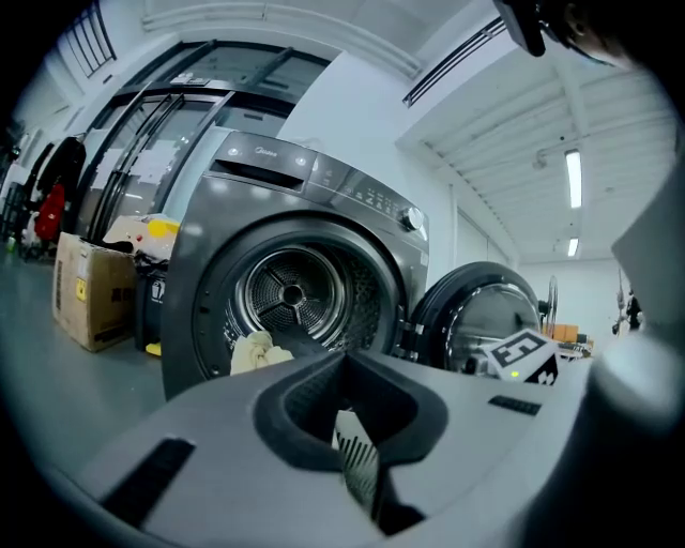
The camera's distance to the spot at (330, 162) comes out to 31.2 centimeters.
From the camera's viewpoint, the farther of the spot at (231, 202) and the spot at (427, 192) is the spot at (427, 192).
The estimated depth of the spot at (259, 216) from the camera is 25.3 centimeters.
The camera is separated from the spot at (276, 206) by 26.5 centimeters.
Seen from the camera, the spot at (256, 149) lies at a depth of 25.4 centimeters.
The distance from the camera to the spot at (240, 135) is 24.2 centimeters.
